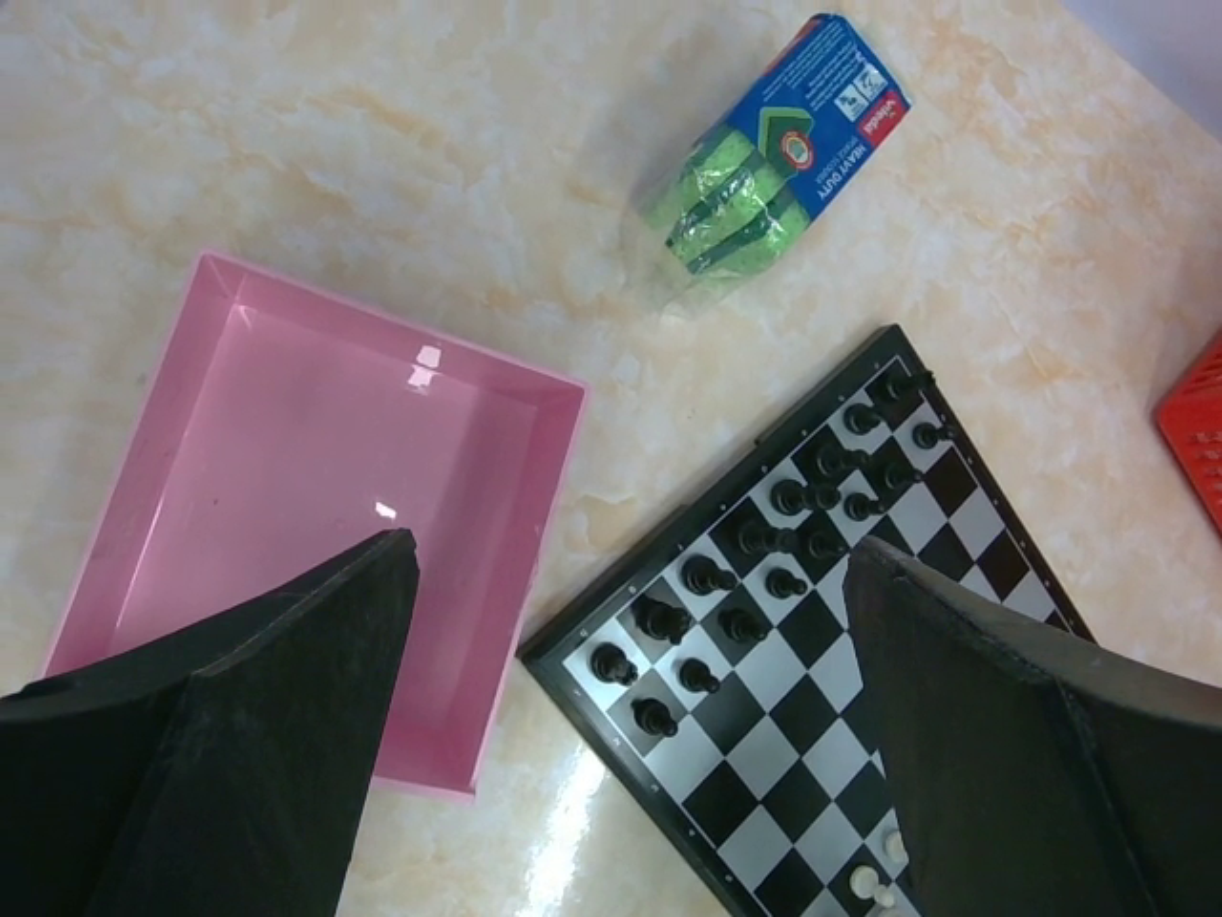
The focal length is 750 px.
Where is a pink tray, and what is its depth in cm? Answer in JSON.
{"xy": [306, 440], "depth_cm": 32.4}
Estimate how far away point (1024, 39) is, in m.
0.50
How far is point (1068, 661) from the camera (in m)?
0.08
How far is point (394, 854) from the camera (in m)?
0.33
